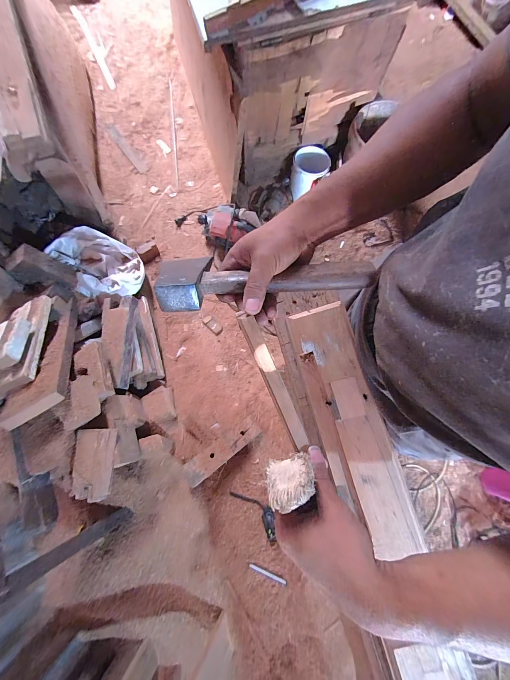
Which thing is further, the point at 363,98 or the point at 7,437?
the point at 363,98

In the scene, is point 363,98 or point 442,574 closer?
point 442,574

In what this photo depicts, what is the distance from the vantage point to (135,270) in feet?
4.077

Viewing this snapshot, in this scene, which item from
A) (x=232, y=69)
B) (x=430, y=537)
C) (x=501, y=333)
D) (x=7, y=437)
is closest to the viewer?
(x=501, y=333)

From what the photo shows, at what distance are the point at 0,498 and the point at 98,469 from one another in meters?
0.219

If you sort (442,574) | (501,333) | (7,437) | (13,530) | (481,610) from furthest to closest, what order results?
(7,437), (13,530), (442,574), (481,610), (501,333)

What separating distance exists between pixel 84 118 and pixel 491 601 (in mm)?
1996

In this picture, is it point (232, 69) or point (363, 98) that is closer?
point (232, 69)

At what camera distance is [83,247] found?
3.675 feet

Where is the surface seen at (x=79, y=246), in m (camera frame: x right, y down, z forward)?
(-0.706, -0.373, 1.104)

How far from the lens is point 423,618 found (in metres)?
0.217

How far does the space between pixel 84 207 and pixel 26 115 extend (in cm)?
38.6

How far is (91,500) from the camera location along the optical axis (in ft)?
2.340

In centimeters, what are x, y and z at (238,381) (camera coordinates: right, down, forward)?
(-7.2, 17.5, 115.2)

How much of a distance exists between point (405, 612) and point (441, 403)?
173mm

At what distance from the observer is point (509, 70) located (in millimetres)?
286

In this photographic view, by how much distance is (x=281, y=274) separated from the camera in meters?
0.333

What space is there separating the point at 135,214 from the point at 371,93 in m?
1.238

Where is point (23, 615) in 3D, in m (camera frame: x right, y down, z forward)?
(-0.516, 0.615, 0.595)

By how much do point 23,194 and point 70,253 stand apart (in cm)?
32.1

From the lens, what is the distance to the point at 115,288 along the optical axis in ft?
3.661

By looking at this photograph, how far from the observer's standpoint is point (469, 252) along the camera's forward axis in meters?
0.221

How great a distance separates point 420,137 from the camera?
324 millimetres
